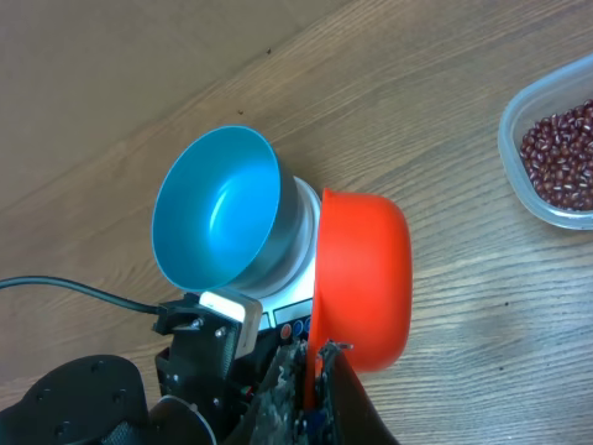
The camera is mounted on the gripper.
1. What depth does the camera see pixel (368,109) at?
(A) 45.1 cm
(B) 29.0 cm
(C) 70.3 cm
A
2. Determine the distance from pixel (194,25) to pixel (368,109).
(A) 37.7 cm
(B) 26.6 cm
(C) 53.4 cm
B
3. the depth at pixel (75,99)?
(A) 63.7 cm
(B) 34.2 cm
A
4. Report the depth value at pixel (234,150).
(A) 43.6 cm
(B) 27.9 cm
A
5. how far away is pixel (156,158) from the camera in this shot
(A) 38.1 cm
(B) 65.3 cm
B
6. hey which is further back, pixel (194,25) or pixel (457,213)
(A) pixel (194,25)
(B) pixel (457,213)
A
